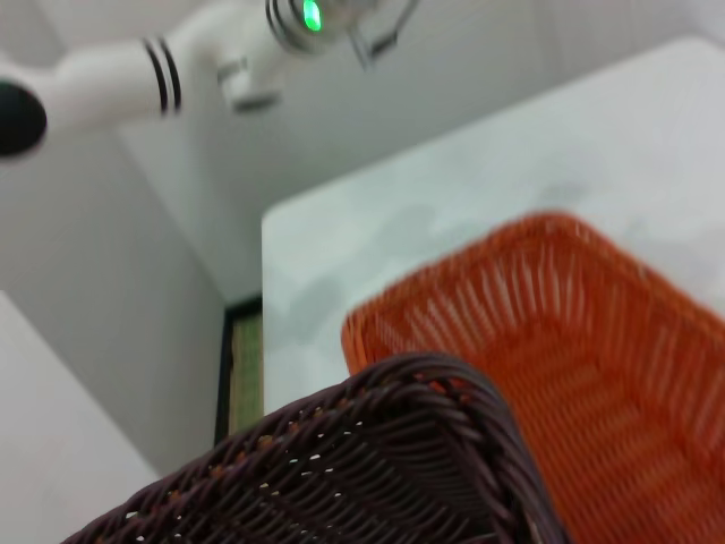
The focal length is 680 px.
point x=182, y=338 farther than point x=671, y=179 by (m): 0.71
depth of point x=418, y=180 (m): 0.80
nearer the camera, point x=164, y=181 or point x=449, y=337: point x=449, y=337
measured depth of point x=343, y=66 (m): 1.21
